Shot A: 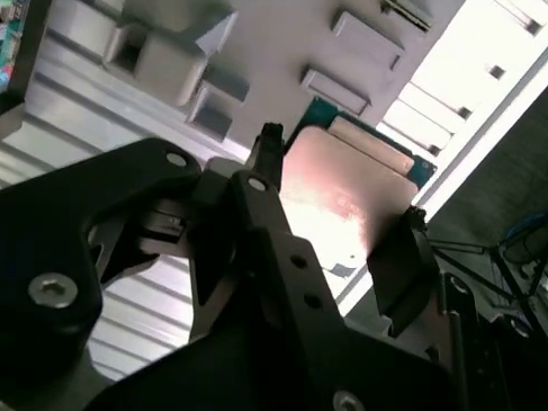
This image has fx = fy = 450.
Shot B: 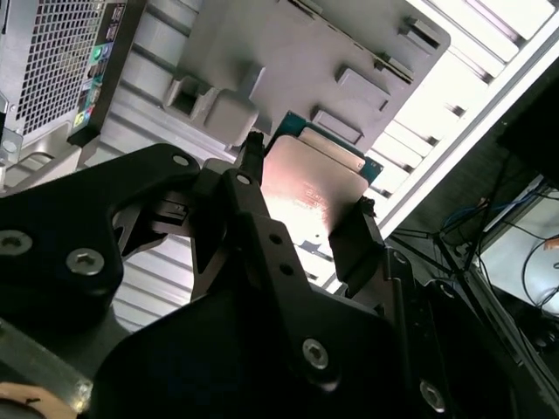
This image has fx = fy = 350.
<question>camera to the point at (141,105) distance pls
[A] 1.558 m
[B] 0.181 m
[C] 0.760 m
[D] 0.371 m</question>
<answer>D</answer>
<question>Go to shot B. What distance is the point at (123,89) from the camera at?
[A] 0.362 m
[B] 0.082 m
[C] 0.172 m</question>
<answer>A</answer>
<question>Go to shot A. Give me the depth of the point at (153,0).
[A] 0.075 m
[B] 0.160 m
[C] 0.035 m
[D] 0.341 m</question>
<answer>D</answer>
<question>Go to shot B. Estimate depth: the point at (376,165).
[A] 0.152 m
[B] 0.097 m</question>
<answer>A</answer>
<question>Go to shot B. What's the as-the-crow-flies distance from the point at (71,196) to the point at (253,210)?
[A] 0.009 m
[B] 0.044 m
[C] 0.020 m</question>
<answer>B</answer>
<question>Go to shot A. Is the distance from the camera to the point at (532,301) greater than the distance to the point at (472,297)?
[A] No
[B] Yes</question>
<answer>B</answer>
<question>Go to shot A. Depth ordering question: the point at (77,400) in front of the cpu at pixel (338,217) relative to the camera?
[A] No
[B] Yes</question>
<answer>B</answer>
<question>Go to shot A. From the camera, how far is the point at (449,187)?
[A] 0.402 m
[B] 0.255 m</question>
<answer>A</answer>
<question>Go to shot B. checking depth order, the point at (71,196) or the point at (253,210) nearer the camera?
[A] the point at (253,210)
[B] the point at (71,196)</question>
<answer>B</answer>
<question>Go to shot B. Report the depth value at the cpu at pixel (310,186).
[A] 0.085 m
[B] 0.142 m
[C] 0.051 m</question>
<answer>B</answer>
